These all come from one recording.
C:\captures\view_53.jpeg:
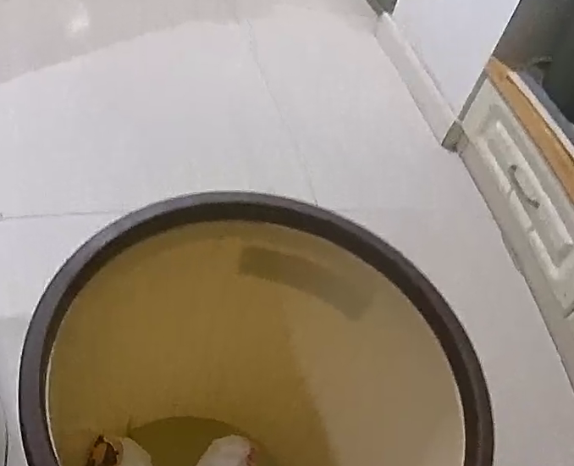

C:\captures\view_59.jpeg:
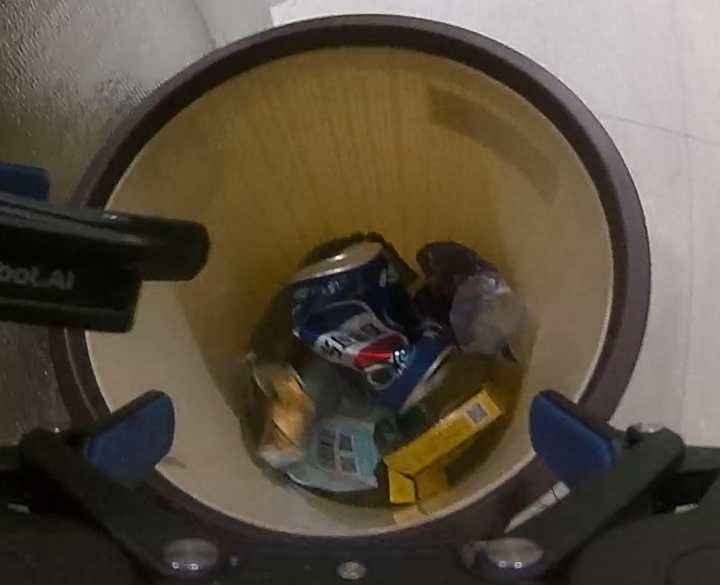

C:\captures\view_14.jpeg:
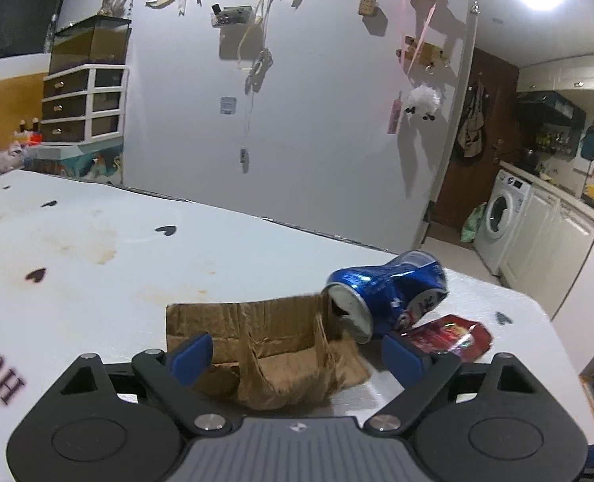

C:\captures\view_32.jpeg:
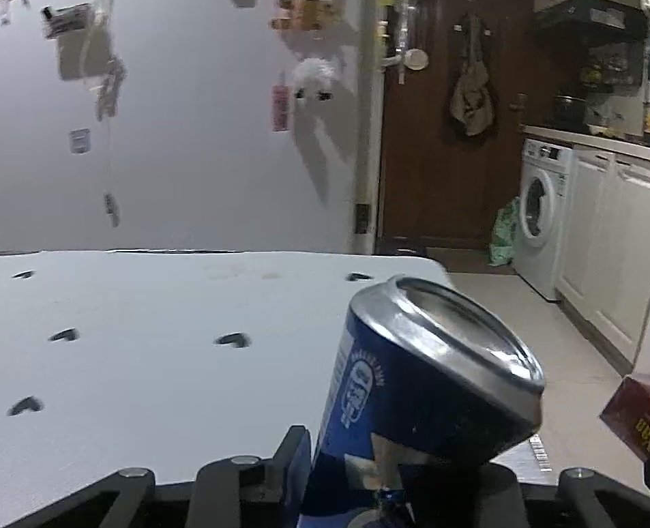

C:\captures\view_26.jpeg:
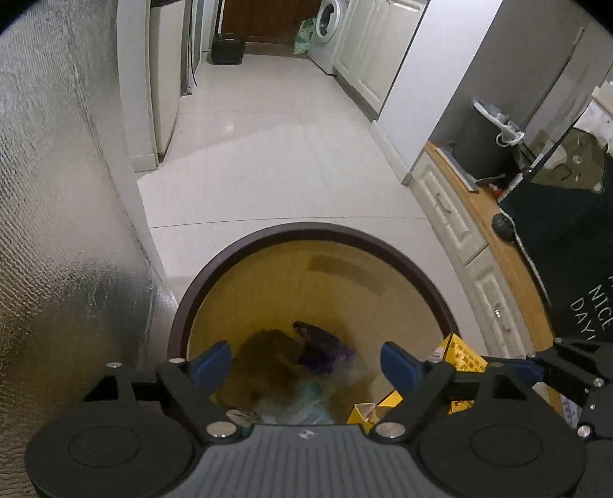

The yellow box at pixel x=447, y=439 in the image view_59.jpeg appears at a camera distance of 337 mm.
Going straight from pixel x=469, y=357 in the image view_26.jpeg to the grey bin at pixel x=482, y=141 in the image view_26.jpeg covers 1019 mm.
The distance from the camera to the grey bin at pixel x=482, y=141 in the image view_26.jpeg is 819 mm.
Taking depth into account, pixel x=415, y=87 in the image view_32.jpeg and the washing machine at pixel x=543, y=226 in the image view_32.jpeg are 1179 mm apart.
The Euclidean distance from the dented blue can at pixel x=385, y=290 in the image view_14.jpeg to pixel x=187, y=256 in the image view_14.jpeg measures 206 mm.
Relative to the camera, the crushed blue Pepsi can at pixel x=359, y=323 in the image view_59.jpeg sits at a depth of 335 mm.
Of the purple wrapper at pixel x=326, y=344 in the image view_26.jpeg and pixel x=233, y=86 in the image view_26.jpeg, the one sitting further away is pixel x=233, y=86 in the image view_26.jpeg.
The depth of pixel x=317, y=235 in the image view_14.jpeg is 389 mm.
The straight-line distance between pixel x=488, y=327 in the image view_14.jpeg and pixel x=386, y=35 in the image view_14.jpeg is 786 mm.
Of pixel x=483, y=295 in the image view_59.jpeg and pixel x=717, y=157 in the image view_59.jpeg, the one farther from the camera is pixel x=717, y=157 in the image view_59.jpeg.
